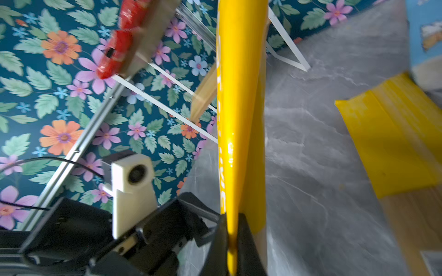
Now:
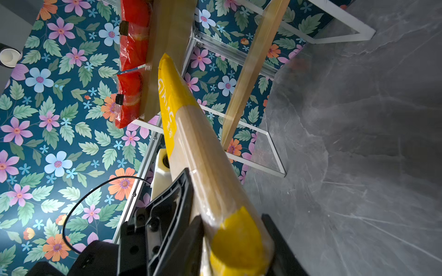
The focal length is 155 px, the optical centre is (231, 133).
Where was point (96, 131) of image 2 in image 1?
[30, 69]
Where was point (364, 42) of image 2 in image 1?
[303, 72]
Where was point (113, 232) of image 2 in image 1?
[41, 188]
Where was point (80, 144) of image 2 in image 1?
[3, 79]
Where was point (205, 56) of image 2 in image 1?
[182, 29]
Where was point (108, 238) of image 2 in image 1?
[33, 194]
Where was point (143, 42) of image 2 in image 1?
[144, 9]
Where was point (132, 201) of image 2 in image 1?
[73, 157]
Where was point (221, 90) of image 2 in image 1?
[191, 68]
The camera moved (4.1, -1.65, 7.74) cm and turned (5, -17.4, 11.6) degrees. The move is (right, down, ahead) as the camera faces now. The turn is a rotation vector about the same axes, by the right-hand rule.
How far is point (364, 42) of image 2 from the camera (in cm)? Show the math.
Match in image 1: (303, 72)
Lens distortion: small, but non-square pixels can throw off triangulation
Estimated depth ~ 26.4 cm
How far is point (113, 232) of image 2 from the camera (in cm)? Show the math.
Match in image 1: (41, 188)
Lens distortion: small, but non-square pixels can throw off triangulation
Estimated depth ~ 59.0 cm
